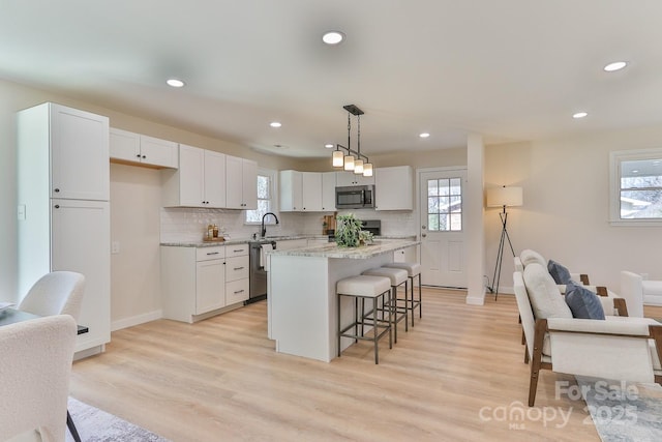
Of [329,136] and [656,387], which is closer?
[656,387]

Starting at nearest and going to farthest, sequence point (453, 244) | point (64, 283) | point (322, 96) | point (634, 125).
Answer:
point (64, 283) < point (322, 96) < point (634, 125) < point (453, 244)

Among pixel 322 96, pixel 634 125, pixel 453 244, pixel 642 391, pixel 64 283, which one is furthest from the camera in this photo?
pixel 453 244

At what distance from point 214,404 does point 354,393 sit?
0.93 metres

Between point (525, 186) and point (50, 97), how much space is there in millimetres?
6132

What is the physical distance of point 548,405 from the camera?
7.24 ft

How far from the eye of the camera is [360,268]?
143 inches

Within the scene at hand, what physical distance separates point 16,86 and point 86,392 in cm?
269

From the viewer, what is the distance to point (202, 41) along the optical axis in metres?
2.36

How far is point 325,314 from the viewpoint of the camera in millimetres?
2984

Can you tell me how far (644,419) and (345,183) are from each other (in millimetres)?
5098

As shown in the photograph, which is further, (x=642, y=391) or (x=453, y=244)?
(x=453, y=244)

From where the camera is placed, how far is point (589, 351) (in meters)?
2.07

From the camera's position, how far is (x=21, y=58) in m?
2.60

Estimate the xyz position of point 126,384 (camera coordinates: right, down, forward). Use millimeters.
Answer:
(-1495, 1196, 2545)

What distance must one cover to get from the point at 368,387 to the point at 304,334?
81 cm

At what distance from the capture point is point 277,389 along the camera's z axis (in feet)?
8.08

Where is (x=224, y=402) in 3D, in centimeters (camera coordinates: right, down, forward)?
(-70, 119, 229)

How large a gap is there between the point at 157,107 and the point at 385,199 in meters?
3.84

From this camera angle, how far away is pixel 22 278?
9.91ft

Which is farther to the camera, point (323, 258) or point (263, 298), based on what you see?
point (263, 298)

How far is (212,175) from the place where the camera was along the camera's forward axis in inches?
185

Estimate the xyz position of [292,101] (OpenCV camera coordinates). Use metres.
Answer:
(-0.40, -1.21, 3.55)
